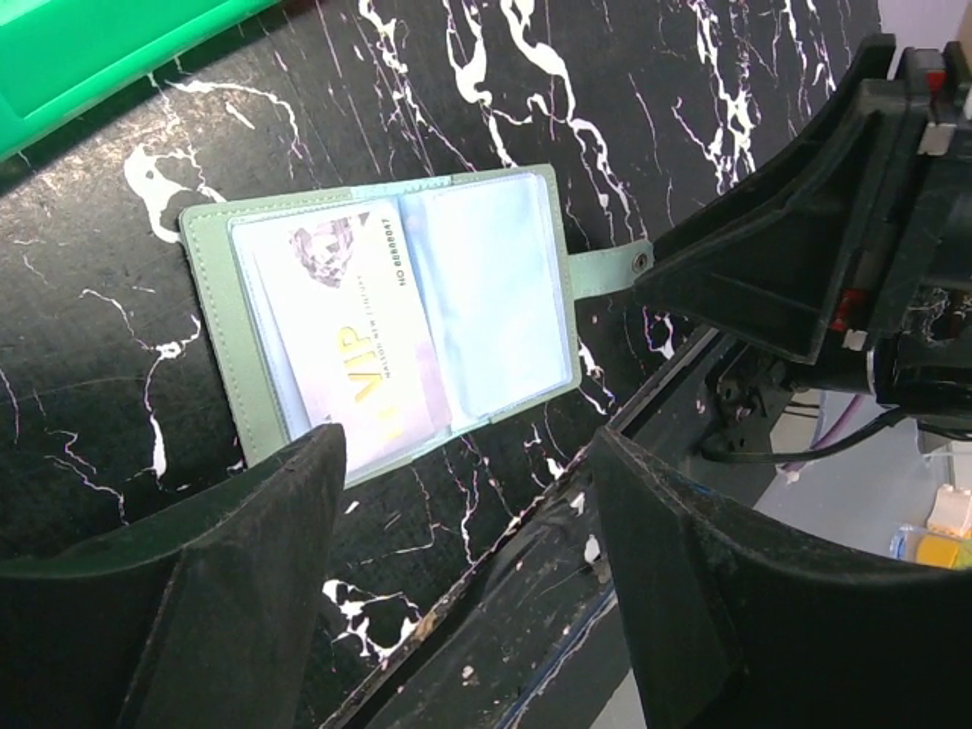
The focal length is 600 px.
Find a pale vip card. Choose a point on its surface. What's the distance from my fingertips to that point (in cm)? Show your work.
Where the fingertips would meet: pixel (467, 442), depth ≈ 14.9 cm
Pale vip card: pixel (331, 266), depth ≈ 20.4 cm
Ahead = object depth - fingertip depth = 20.4 - 14.9 = 5.5 cm
Right of the fingertips ≈ -4.7 cm
Down from the fingertips ≈ -5.3 cm
Distance = √(ahead² + right² + down²) = √(5.5² + (-4.7)² + (-5.3)²) = 9.0 cm
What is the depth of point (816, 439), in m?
0.48
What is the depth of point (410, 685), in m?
0.25
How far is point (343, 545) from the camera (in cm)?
22.4
